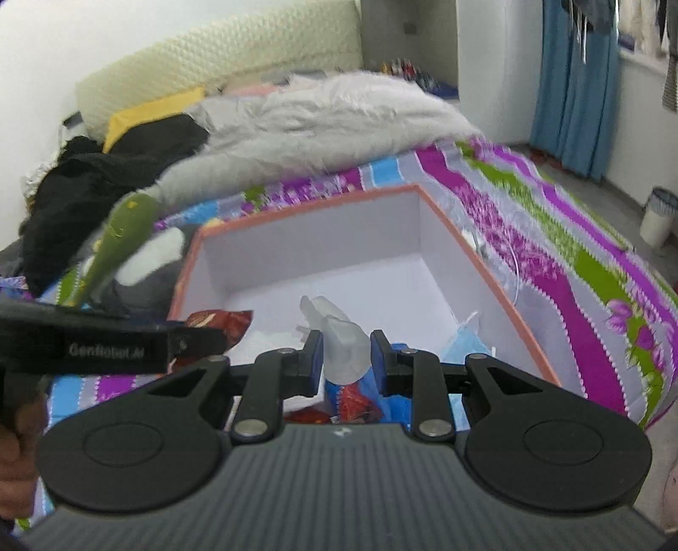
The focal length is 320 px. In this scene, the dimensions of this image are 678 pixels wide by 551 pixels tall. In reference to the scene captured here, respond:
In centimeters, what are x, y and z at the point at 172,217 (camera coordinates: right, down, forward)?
(-36.5, -9.5, 59.2)

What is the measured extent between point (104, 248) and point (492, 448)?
51.8 centimetres

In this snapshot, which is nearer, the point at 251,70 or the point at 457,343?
the point at 457,343

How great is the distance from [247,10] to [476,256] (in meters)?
1.942

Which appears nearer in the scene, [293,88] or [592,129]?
[293,88]

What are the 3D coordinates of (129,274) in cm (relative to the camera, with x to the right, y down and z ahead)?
(-31.2, 1.7, 37.8)

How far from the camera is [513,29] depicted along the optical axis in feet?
4.333

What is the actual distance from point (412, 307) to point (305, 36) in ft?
5.883

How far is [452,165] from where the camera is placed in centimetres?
66.7

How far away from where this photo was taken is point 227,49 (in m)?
1.418

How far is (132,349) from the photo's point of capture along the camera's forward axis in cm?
9.6

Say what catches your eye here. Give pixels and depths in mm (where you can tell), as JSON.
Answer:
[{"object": "striped bedspread", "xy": [572, 237], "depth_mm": 450}, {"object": "face mask", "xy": [466, 339], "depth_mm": 275}, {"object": "box", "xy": [297, 208], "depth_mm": 401}, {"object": "small bin", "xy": [657, 216]}, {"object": "grey duvet", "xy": [331, 123], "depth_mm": 799}, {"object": "red packet", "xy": [220, 320], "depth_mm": 195}]

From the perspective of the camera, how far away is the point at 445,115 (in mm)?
887

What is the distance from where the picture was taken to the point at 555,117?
1641 millimetres

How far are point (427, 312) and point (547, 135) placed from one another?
2165 mm

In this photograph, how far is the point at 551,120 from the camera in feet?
5.542

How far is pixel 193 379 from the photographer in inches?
3.08

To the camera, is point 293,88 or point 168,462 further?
point 293,88
